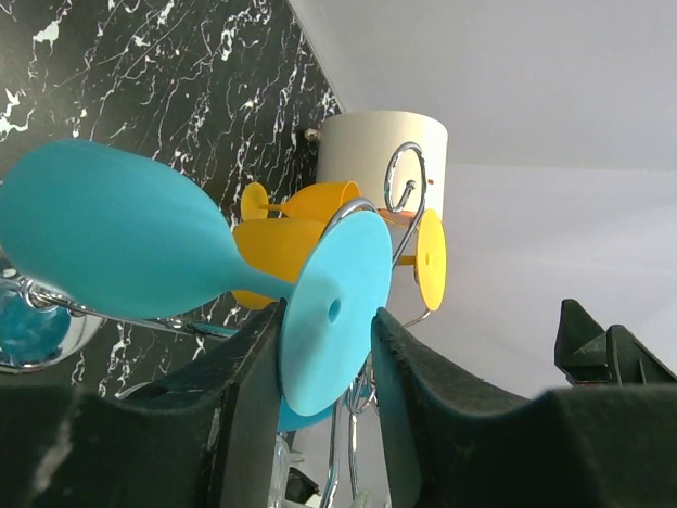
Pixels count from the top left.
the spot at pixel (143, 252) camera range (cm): 17
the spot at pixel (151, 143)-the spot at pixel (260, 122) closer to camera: spot at pixel (151, 143)
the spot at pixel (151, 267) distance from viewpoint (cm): 17
